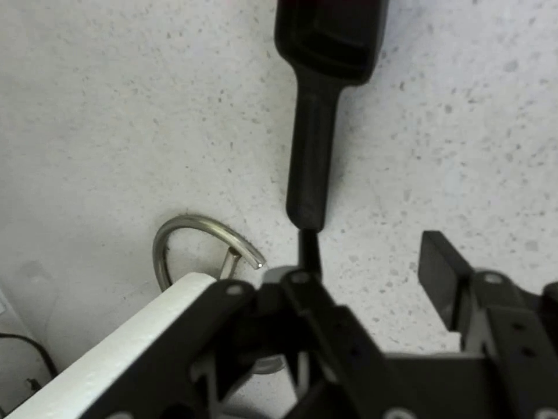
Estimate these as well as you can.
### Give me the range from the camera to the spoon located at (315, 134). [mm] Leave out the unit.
192

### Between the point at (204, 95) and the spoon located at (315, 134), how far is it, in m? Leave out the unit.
0.086

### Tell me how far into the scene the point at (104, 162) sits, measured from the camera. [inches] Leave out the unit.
13.6

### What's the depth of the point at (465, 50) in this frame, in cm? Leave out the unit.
15.6

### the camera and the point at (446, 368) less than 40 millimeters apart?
no

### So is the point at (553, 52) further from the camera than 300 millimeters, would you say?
no

